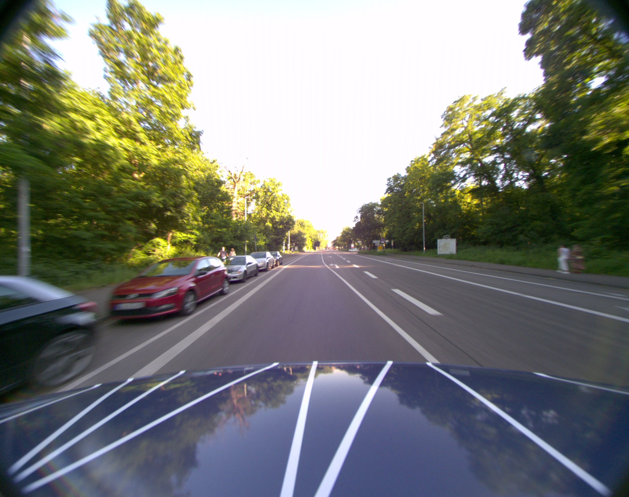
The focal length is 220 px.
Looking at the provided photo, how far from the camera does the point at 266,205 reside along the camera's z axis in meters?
53.9

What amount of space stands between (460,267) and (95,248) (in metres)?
23.7

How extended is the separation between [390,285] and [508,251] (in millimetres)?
20509

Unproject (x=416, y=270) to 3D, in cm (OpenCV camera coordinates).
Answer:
(689, 135, 1512)

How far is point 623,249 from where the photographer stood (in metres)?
14.2

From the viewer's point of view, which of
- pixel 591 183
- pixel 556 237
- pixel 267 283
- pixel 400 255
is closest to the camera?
pixel 267 283

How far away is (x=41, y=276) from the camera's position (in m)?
7.96

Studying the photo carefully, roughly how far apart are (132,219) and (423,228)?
39181mm

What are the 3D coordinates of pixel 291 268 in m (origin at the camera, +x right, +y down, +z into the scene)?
(-2.10, 1.50, 19.40)

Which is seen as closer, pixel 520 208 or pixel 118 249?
pixel 118 249

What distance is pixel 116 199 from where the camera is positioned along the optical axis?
35.9 feet

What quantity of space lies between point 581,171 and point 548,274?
7.98m

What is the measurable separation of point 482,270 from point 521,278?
447 centimetres

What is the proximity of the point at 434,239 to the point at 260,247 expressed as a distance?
2966cm

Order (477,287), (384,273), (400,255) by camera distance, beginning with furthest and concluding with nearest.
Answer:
(400,255), (384,273), (477,287)

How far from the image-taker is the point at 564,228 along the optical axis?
814 inches

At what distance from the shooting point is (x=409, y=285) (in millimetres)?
9528

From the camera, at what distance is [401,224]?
40191 mm

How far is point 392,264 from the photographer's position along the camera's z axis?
65.1ft

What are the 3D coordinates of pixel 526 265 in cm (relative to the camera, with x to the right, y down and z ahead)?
(1543, 104, 1618)

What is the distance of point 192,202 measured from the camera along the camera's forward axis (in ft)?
52.0

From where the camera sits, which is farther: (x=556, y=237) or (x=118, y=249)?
(x=556, y=237)

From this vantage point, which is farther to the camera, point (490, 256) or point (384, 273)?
point (490, 256)
